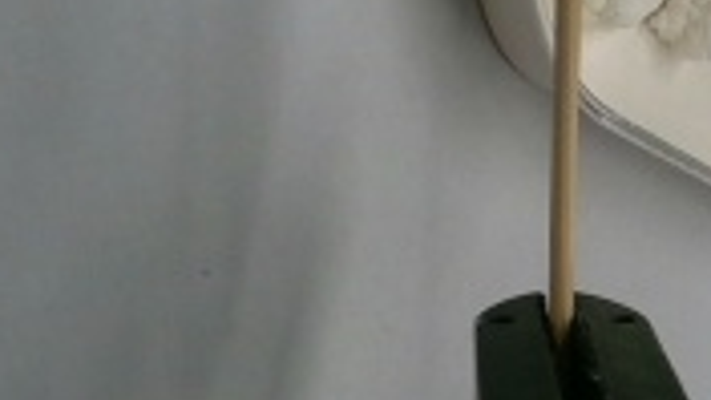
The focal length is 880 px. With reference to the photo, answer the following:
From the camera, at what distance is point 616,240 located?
173 mm

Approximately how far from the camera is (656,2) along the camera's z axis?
0.15 m

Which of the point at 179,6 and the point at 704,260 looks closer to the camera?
the point at 179,6

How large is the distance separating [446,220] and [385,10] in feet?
0.11

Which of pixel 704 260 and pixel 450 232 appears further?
pixel 704 260

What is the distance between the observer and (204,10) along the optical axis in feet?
0.39

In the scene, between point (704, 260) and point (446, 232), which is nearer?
point (446, 232)

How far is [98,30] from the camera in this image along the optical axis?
110 mm

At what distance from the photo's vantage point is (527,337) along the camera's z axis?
94 mm

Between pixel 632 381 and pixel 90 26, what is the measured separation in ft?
0.24

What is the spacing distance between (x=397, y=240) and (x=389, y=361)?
0.02m

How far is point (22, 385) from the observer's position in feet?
0.35

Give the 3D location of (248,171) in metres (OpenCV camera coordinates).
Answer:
(-0.014, -0.003, 0.123)

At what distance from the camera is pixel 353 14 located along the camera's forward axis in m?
0.13

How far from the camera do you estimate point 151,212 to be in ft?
0.38

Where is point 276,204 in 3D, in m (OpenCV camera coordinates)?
(-0.010, 0.001, 0.125)
